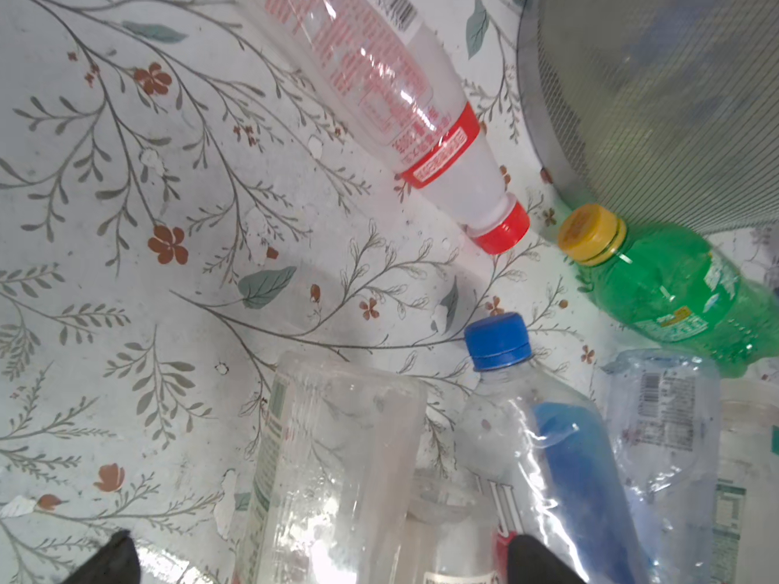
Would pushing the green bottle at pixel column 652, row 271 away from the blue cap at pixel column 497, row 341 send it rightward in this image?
Yes
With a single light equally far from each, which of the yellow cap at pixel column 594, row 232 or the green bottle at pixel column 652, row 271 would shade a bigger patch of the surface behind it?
The green bottle
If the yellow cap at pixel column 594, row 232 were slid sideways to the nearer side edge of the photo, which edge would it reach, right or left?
Right
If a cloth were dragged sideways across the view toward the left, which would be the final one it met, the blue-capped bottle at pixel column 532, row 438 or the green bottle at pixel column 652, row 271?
The blue-capped bottle
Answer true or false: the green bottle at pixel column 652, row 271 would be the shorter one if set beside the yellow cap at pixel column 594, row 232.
False
